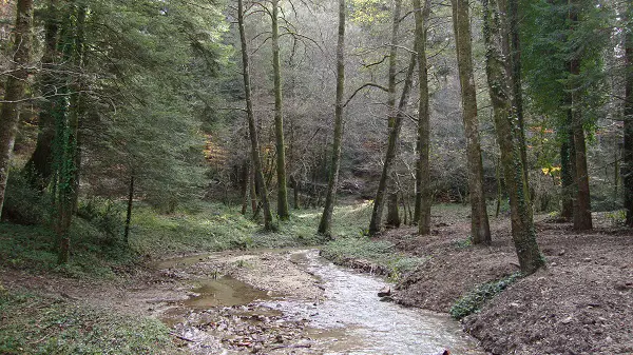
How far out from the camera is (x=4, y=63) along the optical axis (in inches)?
220

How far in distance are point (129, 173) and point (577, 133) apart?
13.5 m

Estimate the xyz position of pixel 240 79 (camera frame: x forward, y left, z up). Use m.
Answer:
(29.98, 5.46, 7.00)

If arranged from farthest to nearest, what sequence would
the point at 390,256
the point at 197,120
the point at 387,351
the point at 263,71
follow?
the point at 263,71, the point at 197,120, the point at 390,256, the point at 387,351

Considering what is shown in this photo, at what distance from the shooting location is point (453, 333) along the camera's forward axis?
647 cm

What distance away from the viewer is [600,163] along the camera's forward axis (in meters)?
20.6

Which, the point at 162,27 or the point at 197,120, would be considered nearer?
the point at 162,27

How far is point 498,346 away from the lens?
5.66 meters

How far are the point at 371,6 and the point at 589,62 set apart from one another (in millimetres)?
9265

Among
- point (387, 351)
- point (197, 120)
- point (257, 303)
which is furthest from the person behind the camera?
point (197, 120)

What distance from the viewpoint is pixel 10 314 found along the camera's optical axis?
5.89 meters

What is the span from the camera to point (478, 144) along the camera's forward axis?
11.1 m

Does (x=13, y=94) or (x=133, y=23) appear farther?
(x=133, y=23)

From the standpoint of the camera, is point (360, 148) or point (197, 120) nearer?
point (197, 120)

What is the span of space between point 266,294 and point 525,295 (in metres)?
5.38

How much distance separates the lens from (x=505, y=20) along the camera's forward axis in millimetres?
13633

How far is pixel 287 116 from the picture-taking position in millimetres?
29078

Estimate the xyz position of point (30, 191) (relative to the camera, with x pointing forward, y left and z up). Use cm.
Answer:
(1237, 843, -40)

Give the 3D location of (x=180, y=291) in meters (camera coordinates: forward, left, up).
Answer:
(9.74, 3.14, -2.64)

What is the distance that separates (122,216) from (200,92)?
19.1 feet

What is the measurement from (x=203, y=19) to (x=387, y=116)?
27.1ft

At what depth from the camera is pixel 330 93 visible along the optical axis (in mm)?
28062

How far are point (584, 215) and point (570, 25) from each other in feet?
17.7
